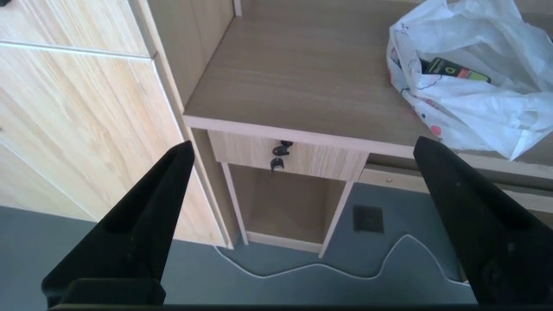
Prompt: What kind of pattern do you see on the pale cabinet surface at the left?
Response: It has a light wood-grain pattern.

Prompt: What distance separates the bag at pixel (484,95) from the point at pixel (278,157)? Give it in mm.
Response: 319

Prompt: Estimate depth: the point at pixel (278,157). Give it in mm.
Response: 522

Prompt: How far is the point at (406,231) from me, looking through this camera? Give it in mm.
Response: 1076

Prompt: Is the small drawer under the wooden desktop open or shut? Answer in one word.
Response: Shut

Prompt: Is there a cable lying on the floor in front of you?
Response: Yes, a white one.

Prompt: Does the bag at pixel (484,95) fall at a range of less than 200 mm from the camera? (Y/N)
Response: N

